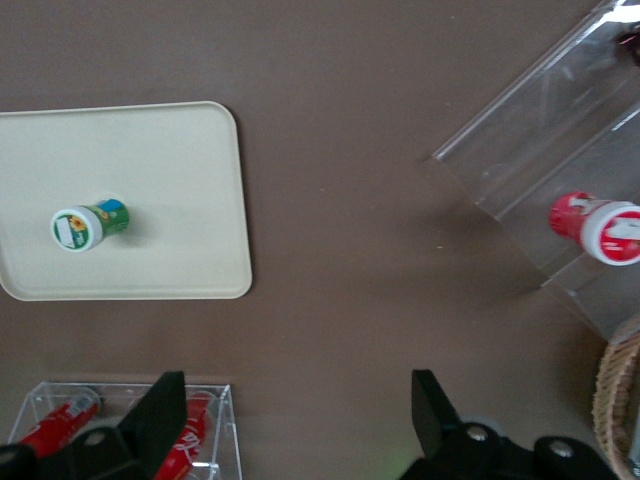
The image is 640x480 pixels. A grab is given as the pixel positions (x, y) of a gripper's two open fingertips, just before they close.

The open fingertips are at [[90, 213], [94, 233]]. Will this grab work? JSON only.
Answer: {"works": false, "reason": "too_narrow"}

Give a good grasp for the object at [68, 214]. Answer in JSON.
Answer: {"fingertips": [[73, 197], [102, 252]]}

